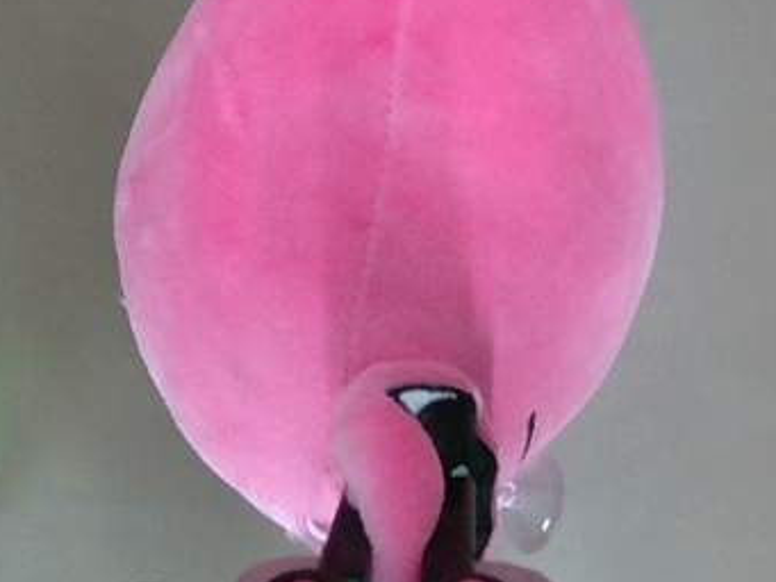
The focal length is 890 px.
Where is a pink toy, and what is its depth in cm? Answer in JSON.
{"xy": [390, 178], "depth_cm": 16.7}
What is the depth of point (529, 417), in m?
0.18
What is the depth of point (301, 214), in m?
0.17
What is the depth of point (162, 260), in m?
0.17
